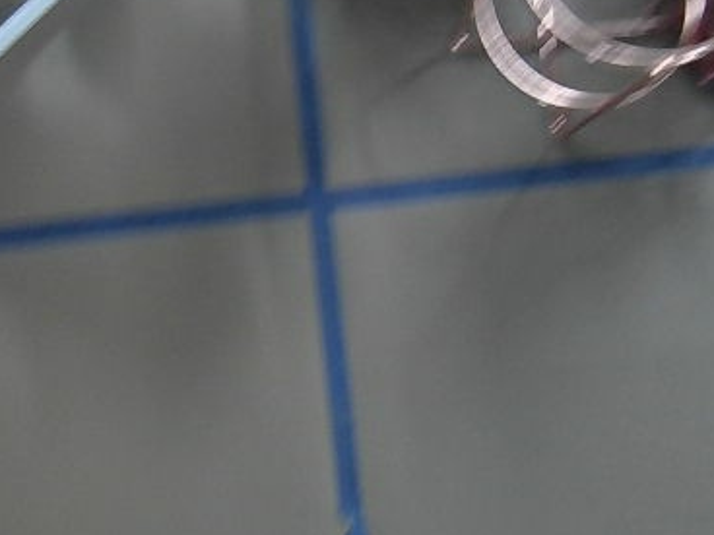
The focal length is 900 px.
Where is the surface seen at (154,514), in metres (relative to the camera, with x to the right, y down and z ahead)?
(-0.084, 0.102, 0.376)

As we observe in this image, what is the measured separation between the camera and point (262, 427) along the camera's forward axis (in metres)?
0.380

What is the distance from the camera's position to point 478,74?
1.290ft

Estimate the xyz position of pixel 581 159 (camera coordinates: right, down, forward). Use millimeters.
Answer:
(98, -47, 394)

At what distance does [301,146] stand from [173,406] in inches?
4.82

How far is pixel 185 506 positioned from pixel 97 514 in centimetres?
3.6

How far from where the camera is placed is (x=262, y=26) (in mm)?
389

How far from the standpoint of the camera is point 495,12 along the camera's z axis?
394 millimetres

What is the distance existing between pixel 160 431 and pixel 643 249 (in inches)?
8.69

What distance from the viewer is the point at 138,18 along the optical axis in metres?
0.386

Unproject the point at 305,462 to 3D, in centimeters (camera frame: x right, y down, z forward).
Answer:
(-2.2, 8.2, 38.0)

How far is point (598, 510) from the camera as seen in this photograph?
38.7 centimetres

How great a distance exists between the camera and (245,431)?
380 millimetres

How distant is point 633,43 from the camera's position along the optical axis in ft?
1.302

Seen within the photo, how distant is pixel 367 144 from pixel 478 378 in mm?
111

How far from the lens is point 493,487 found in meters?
0.385

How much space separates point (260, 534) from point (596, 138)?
22.2 cm

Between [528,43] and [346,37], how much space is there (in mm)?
80
